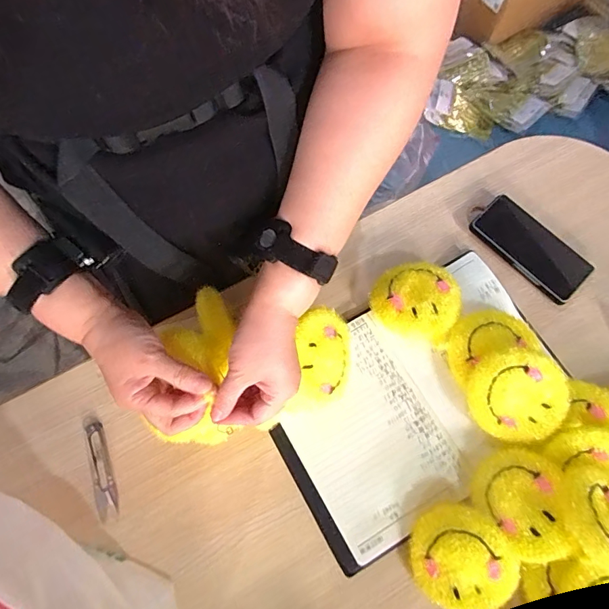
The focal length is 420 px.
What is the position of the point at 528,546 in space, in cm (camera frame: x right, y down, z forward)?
(23.8, 25.6, 44.1)

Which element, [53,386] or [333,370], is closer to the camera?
[333,370]

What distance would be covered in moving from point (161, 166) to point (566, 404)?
1.578 ft

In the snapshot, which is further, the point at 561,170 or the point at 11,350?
the point at 11,350

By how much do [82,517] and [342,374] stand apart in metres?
0.36

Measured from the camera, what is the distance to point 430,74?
0.30 metres

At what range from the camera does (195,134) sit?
0.32 metres

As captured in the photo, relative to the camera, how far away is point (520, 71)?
149.6cm

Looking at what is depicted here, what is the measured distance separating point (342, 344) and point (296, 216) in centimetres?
18.4

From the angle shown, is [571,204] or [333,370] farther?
[571,204]

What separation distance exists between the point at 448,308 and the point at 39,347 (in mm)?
913

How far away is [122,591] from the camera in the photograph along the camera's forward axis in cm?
44.2

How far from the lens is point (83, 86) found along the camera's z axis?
0.828 ft

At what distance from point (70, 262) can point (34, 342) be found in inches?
28.46

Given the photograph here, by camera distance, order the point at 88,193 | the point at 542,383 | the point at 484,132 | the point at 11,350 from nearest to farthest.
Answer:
1. the point at 88,193
2. the point at 542,383
3. the point at 11,350
4. the point at 484,132

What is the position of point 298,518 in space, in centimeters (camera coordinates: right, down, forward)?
(-0.8, 25.6, 49.8)

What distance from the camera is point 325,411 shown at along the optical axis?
53.3 cm

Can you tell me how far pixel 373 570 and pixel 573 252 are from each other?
49.4cm

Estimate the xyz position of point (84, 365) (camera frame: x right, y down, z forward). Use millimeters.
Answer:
(-288, 79, 544)

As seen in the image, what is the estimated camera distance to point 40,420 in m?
0.54

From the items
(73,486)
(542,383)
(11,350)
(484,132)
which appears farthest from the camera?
(484,132)

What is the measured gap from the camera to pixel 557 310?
57.3cm

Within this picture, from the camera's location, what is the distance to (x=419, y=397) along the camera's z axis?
52.6 cm
